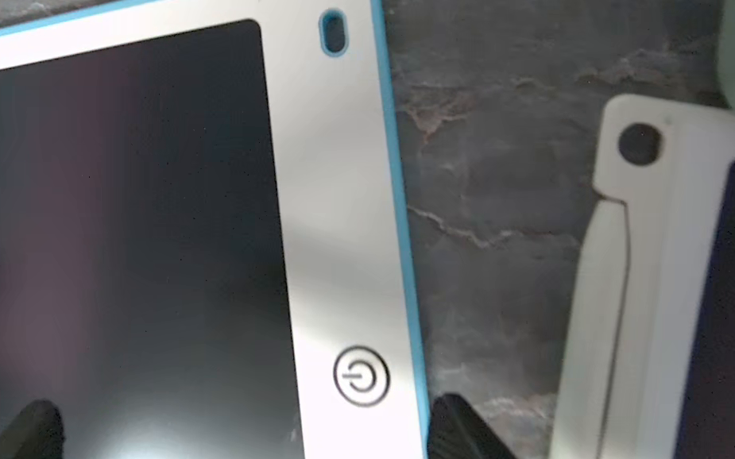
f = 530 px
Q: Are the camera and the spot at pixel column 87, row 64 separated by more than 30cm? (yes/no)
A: No
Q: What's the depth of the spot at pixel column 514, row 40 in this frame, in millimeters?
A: The spot at pixel column 514, row 40 sits about 128mm away.
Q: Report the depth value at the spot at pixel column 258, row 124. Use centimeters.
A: Roughly 13.2cm.
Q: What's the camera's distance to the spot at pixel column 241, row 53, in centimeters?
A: I'd estimate 13.0cm.
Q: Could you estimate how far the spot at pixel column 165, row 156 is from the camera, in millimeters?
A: The camera is 134mm from the spot at pixel column 165, row 156.
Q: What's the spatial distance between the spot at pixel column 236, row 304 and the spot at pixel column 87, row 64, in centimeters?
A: My estimate is 7.5cm.
